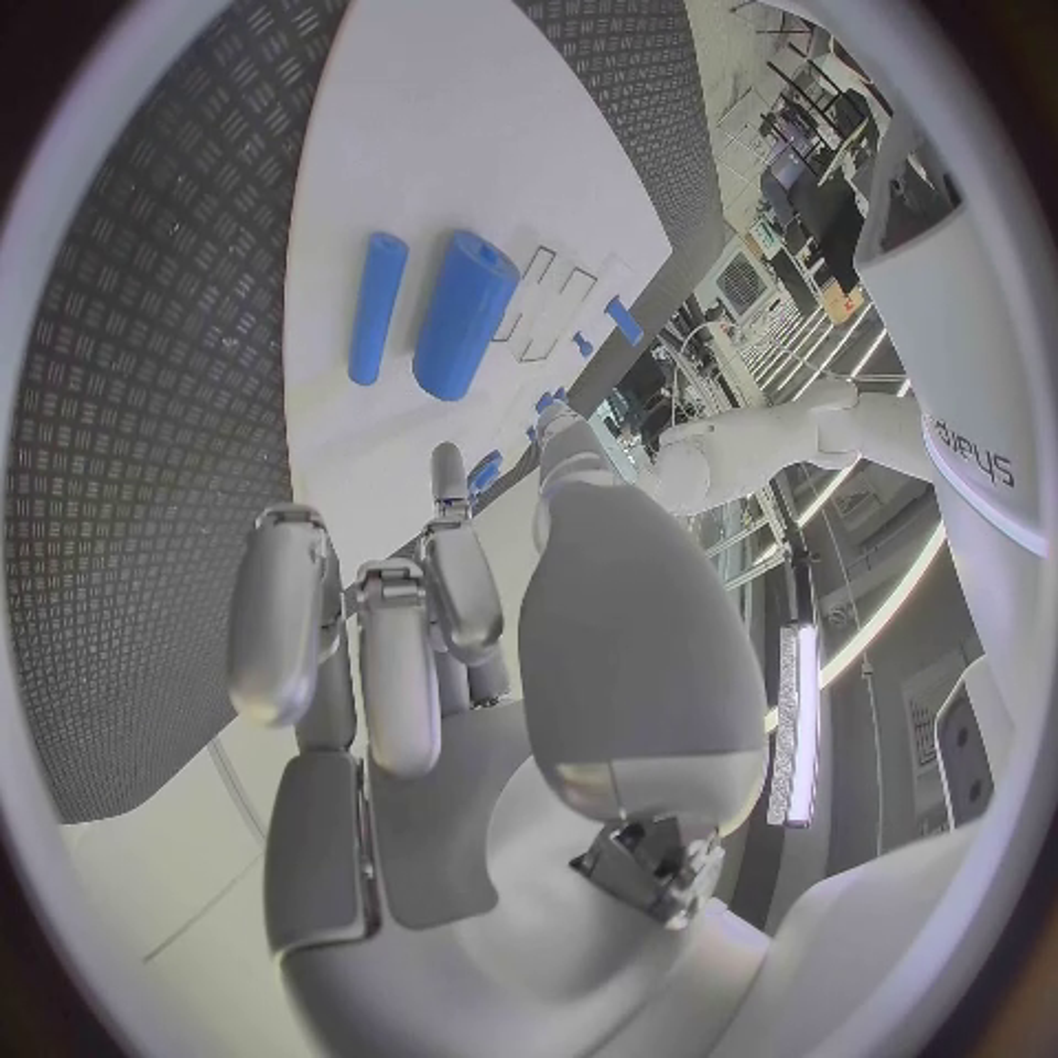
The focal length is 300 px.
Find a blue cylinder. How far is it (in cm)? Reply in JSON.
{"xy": [474, 281], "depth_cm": 10.3}
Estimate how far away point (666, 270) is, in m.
0.319
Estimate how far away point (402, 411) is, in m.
0.177
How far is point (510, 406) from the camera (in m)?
0.302
